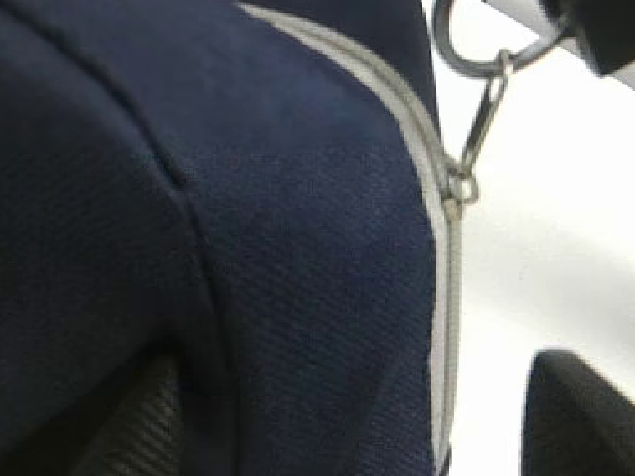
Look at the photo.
Distance, the surface at (304, 444) to the surface at (240, 369)? Reply in plain English. Answer: The distance from the surface at (304, 444) to the surface at (240, 369) is 17mm.
What's the distance to the surface at (505, 242) from the camera position? Reply in plain English. Answer: The surface at (505, 242) sits 470mm from the camera.
What's the distance from my viewpoint to the surface at (630, 473)? Reply in plain English. Answer: The depth of the surface at (630, 473) is 85mm.
Estimate how far from the lens the surface at (304, 444) is. Reply in plain English. Answer: The camera sees the surface at (304, 444) at a depth of 118mm.
What distance separates the surface at (240, 369) from the camera? Reply in plain English. Answer: In this image, the depth of the surface at (240, 369) is roughly 109mm.
Can you see whether the surface at (560, 307) or the surface at (218, 376) is farther from the camera? Reply in plain English. Answer: Out of the surface at (560, 307) and the surface at (218, 376), the one further from the camera is the surface at (560, 307).
